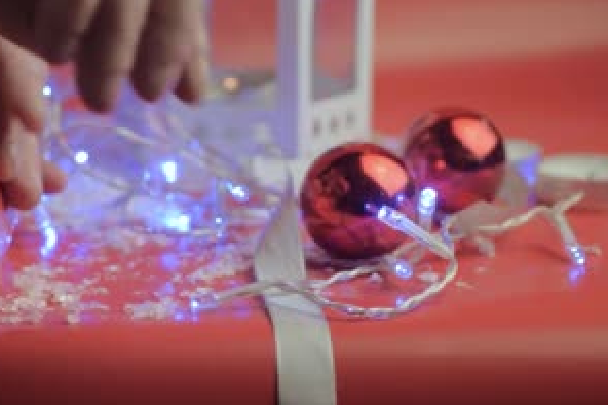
Give your best guess for how wide the red bauble at x=354, y=200 is. [cm] No need to be exact. Spell it out. Answer: Four centimetres.
Determine the length of the glowing led bulb at x=413, y=231. [cm] No need to be exact. Spell it out. Answer: Three centimetres.
How far into the scene is the red bauble at x=354, y=200, counting from the camera? [cm] No need to be exact. Spell it out. Answer: Seventy-seven centimetres.
